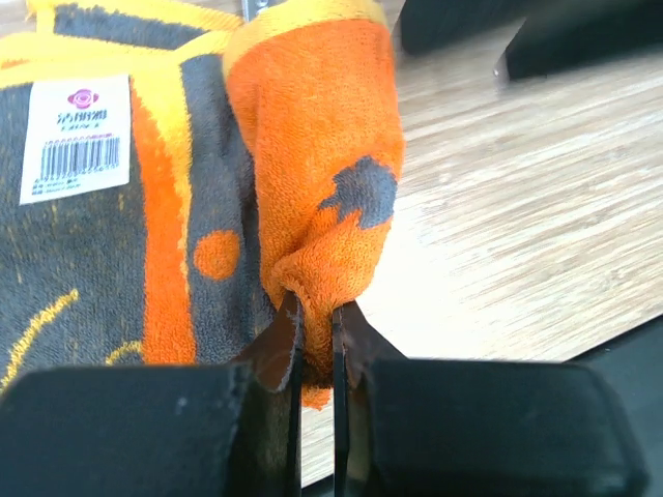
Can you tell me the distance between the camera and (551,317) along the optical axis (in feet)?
0.66

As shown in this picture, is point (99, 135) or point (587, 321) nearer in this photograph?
point (99, 135)

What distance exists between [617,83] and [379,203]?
169 millimetres

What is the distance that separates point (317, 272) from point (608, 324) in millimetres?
178

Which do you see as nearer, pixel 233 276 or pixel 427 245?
pixel 233 276

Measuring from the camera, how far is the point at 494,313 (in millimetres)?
194

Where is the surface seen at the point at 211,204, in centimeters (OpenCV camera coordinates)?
(-4.5, -1.7, 15.2)

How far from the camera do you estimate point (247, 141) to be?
0.480 feet

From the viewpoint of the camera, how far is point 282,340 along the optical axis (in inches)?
3.86

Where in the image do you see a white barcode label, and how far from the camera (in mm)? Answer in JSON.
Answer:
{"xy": [79, 136], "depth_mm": 140}

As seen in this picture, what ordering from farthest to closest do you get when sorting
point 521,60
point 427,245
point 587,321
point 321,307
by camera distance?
point 587,321 → point 427,245 → point 521,60 → point 321,307

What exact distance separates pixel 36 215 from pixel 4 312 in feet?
0.11

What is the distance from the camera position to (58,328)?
141mm

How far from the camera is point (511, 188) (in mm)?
194

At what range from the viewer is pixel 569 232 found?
203mm

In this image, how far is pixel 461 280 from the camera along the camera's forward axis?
0.619 ft

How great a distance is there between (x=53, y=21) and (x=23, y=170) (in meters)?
0.06

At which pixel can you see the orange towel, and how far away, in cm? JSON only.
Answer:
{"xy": [312, 136], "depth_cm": 12.8}

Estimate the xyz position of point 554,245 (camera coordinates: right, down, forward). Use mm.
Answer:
(111, -2, 201)
